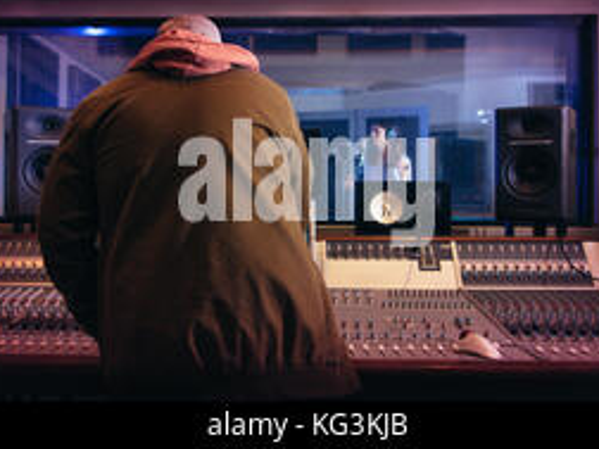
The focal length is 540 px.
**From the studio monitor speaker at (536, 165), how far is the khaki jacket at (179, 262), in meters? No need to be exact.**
About 1.30 m, straight-line.

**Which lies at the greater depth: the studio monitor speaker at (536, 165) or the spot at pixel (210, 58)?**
It's the studio monitor speaker at (536, 165).

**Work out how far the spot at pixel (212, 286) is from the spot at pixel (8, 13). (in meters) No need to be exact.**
~1.73 m

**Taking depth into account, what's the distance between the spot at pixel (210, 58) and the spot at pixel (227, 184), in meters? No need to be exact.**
That's roughly 0.27 m.

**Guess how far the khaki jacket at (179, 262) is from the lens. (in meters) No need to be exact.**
It's 1.04 m away.

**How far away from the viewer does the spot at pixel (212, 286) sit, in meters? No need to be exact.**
The camera is 1.03 m from the spot at pixel (212, 286).

